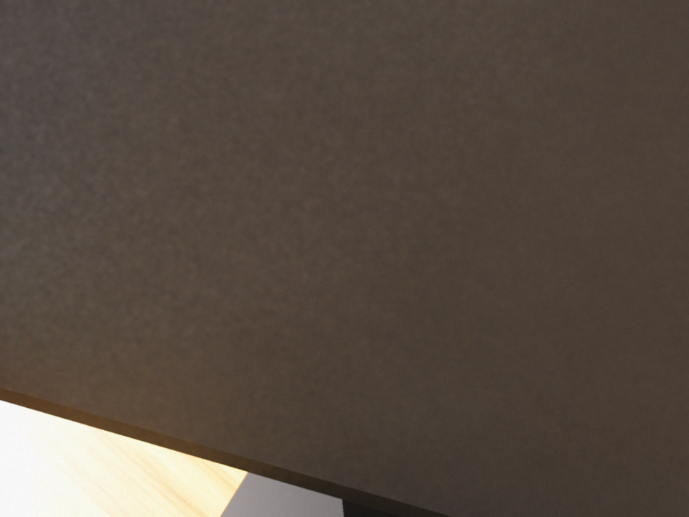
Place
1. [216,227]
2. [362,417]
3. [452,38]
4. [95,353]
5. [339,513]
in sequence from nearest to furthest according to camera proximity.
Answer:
[452,38] < [216,227] < [362,417] < [95,353] < [339,513]

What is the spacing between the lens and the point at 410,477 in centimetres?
61.1

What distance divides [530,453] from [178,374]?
168mm

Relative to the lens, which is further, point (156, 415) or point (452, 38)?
point (156, 415)

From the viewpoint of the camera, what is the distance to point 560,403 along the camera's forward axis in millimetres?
544

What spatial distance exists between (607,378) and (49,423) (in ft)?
1.311

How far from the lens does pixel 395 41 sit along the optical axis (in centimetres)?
46.8

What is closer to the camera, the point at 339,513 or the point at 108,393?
the point at 108,393

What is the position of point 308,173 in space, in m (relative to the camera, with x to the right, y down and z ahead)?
(-0.014, -0.032, 0.522)

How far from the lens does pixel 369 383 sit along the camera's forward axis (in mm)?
582

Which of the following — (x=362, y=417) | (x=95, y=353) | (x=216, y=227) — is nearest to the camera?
(x=216, y=227)

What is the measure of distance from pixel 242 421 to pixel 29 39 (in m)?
0.203

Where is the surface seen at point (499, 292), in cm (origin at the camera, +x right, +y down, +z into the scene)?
(5.9, 1.3, 52.0)

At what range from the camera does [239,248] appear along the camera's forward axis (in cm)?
56.3

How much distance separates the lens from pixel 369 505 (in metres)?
0.636

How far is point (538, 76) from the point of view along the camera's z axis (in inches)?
17.86

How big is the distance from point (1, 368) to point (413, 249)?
0.865ft

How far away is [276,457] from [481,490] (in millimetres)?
102

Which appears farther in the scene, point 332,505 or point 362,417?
point 332,505

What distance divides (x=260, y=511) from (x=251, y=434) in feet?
0.364

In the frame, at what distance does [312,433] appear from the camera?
2.032 ft

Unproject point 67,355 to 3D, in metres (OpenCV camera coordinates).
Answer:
(-0.133, 0.046, 0.658)

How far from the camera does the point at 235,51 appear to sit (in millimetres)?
499
